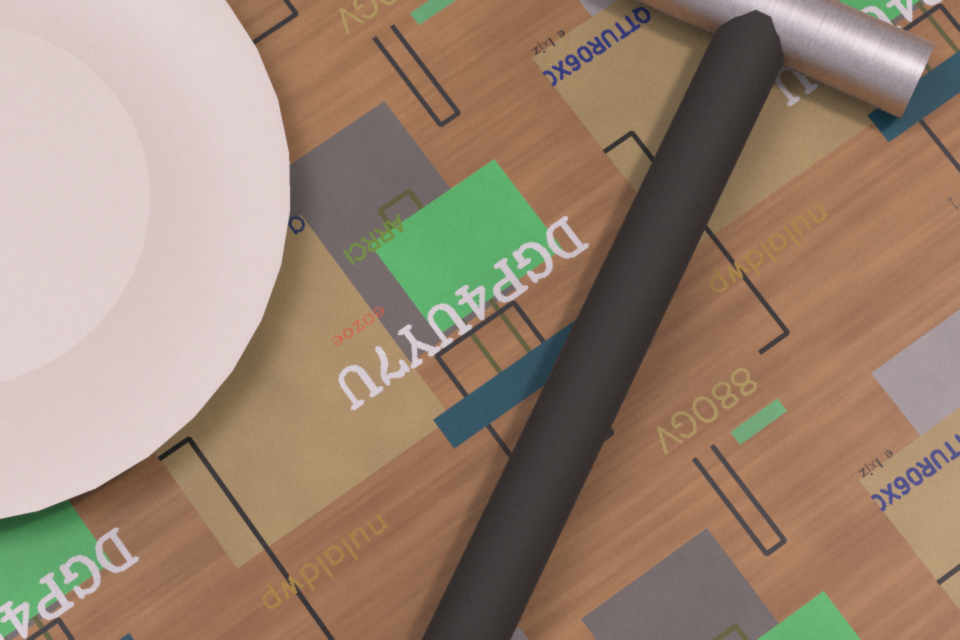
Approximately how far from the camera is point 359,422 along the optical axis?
854 mm

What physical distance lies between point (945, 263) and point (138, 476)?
27.2 cm

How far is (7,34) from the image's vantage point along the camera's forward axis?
0.884 metres

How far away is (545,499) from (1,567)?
0.175 meters

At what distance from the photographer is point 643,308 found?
2.757 ft

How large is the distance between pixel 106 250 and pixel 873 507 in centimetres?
26.2

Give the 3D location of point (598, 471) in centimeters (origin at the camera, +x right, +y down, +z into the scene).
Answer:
(3.8, 4.9, 85.1)

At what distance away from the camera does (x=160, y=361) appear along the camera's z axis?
2.779 feet

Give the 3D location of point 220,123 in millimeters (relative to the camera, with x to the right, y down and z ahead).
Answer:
(-85, -64, 868)

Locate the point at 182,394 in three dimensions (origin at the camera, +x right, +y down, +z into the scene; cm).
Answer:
(-9.5, 2.4, 84.2)

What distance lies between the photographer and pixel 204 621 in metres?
0.837

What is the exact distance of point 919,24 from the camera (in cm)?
89.2

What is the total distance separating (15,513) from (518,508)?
6.22 inches

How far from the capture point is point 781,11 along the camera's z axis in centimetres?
86.4

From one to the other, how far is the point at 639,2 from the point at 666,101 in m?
0.034

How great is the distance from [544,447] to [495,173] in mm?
103

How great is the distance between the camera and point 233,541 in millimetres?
844

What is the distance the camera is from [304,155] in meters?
0.878
